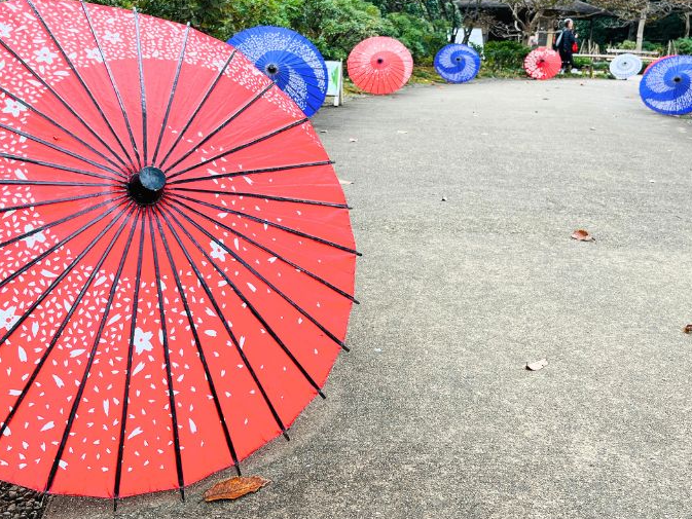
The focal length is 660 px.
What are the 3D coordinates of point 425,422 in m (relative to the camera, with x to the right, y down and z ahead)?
(0.32, 0.65, 2.67)

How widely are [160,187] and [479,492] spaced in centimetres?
150

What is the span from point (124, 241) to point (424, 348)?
1863 mm

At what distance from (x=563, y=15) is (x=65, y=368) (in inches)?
1381

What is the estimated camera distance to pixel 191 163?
1842 millimetres

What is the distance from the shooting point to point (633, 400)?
113 inches

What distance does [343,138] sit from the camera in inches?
345

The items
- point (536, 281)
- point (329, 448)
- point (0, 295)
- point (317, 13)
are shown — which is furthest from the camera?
point (317, 13)

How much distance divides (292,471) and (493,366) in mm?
1160

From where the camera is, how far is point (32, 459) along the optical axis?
5.60 feet

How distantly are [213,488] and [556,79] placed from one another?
23.4m

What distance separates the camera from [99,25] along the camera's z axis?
201 cm

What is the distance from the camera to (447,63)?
61.3 feet

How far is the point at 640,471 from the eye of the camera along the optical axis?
242 centimetres

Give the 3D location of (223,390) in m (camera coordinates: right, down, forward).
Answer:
(-0.34, 0.36, 1.83)

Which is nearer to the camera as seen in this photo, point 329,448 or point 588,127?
point 329,448

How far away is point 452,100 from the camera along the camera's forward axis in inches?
551

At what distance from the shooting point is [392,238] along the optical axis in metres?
4.80

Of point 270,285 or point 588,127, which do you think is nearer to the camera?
point 270,285

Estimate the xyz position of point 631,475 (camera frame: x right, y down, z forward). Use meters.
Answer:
(1.03, 0.77, 2.40)

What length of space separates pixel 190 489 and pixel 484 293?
2.18 metres

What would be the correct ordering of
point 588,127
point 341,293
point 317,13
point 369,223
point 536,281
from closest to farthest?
point 341,293
point 536,281
point 369,223
point 588,127
point 317,13

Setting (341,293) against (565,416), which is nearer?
(341,293)
